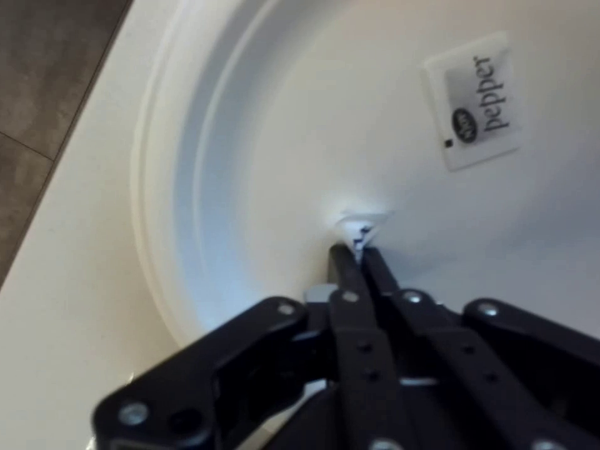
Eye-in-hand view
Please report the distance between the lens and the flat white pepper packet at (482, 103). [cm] 15.5cm
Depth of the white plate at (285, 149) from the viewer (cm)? 15.5cm
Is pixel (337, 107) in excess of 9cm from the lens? yes
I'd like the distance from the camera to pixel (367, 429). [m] 0.073m
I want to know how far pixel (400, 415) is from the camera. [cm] 7.7cm
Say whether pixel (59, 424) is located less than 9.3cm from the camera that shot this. no
